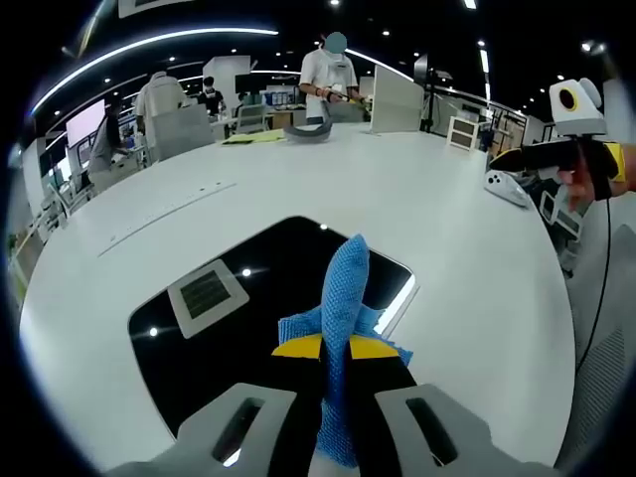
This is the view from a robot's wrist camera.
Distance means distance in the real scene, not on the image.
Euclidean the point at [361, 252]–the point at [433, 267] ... 11.0 cm.
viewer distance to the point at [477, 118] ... 419.9 cm.
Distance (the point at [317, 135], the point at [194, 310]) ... 63.1 cm.
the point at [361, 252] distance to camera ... 12.7 cm.
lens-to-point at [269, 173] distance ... 38.6 cm.
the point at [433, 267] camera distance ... 19.3 cm.
